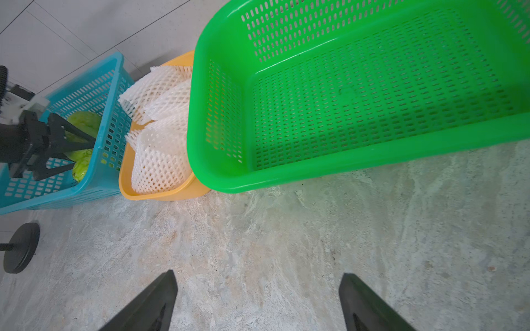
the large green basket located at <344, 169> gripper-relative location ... right 7.0 centimeters, up 2.5 centimeters, forward 7.5 centimeters
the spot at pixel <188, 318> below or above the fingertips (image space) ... below
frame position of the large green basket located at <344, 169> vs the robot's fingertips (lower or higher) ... higher
